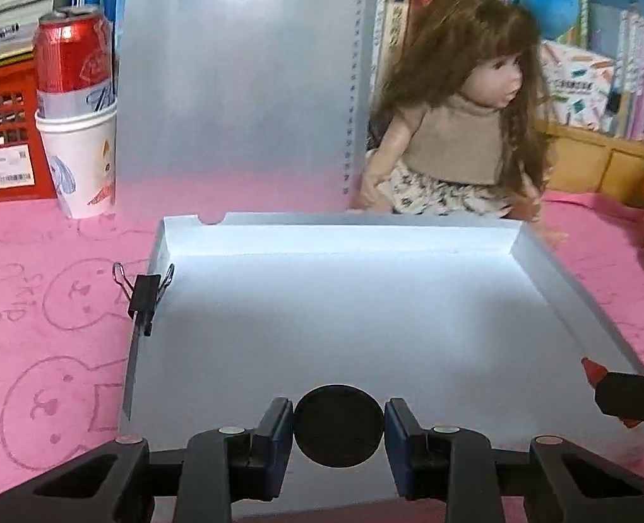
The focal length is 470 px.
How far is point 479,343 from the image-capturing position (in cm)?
29.4

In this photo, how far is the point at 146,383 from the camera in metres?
0.233

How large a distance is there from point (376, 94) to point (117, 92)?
0.229 meters

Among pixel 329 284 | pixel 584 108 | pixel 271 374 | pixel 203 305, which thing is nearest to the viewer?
pixel 271 374

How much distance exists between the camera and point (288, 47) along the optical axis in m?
0.376

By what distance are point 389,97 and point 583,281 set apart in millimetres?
243

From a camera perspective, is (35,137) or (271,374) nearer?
(271,374)

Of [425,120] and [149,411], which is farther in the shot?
[425,120]

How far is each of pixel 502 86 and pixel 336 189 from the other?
0.171m

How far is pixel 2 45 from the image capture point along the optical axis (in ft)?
1.004

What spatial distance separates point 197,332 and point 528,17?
36.4cm

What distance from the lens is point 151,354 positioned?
25.1 cm

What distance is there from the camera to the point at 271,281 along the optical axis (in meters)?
0.323

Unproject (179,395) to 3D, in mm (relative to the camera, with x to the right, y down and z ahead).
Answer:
(-76, 70, 234)

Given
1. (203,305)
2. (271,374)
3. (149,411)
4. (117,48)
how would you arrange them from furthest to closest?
(117,48), (203,305), (271,374), (149,411)

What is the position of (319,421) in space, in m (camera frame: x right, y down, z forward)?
(-0.001, 0.049, 0.139)

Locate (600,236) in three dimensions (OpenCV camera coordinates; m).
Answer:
(0.308, -0.033, 0.460)

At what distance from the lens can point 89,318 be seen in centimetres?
27.9

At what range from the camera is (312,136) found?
399 mm

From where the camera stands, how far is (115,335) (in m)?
0.270

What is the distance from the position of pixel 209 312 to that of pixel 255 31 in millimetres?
242

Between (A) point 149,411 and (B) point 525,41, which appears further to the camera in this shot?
(B) point 525,41

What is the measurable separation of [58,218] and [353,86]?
287mm
